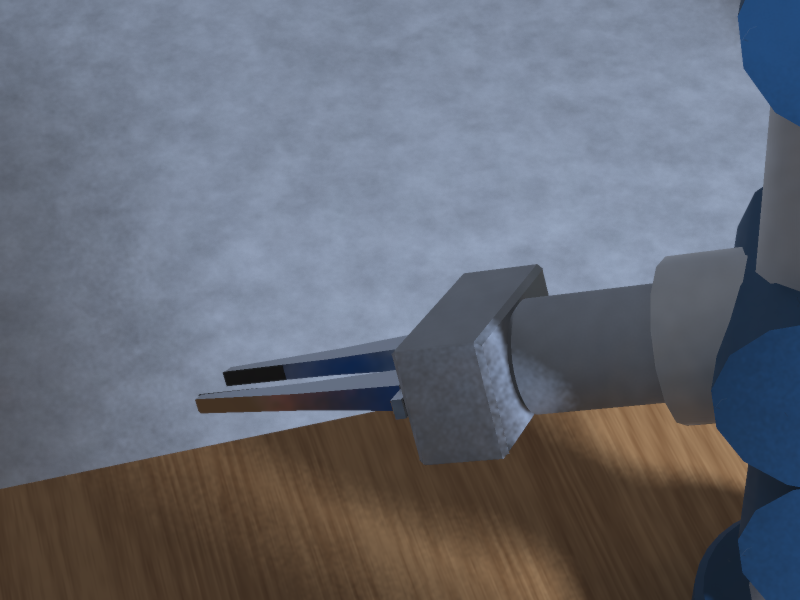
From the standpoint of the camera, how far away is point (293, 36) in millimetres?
2841

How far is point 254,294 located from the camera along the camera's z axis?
2.421 meters

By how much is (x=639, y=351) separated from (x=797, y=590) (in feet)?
0.434

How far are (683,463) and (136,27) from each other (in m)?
1.991

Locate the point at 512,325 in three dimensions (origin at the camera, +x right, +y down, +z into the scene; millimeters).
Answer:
(49, 11, 817)

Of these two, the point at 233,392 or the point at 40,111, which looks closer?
the point at 233,392

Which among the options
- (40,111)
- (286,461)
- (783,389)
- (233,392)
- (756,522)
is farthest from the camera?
(40,111)

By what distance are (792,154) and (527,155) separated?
193.6 cm

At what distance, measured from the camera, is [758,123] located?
8.806 feet

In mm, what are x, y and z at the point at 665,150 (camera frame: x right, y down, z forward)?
(370, -208, 2639)

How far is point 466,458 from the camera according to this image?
2.660 ft

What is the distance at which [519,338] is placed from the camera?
81.2cm

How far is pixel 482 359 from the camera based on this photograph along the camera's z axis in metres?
0.792

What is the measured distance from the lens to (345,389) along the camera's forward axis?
0.841 m

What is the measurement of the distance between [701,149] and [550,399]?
6.160 ft

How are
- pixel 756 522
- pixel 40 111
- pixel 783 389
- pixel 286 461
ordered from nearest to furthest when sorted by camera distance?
pixel 783 389 → pixel 756 522 → pixel 286 461 → pixel 40 111

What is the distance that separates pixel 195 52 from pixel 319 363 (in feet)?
6.485

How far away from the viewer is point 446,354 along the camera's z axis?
2.610ft

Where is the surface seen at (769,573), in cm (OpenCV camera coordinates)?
(16.0, 11.9, 82.0)

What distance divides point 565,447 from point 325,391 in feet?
0.706

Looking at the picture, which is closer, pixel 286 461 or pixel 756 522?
pixel 756 522

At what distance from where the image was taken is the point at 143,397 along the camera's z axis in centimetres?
228.6

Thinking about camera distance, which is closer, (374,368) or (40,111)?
(374,368)
